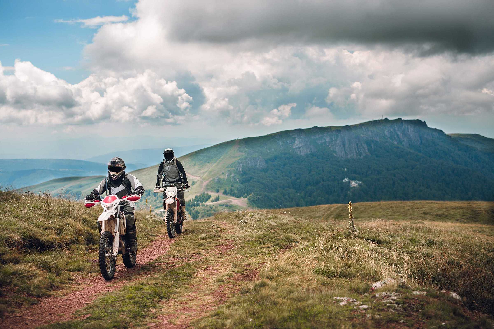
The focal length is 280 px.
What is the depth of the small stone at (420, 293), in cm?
506.2
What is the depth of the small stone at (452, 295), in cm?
516.0
